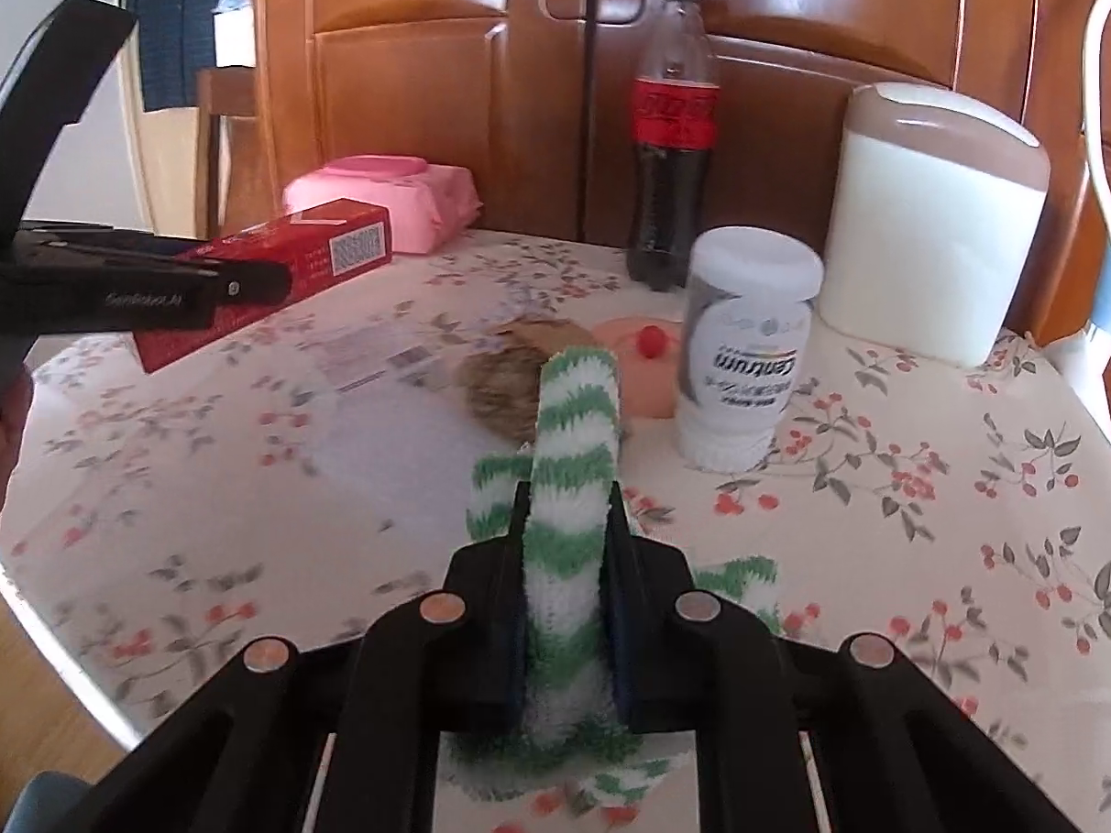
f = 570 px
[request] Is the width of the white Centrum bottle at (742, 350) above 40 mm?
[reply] yes
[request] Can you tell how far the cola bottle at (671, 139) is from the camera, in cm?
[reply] The cola bottle at (671, 139) sits about 37.6 cm away.
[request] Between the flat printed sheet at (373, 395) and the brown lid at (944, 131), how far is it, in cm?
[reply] I get 40.4 cm.
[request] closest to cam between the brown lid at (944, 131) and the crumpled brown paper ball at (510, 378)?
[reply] Looks like the crumpled brown paper ball.
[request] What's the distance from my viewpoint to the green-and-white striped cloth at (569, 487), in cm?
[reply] Depth: 9.9 cm.
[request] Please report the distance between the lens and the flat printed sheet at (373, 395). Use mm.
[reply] 320 mm or so.
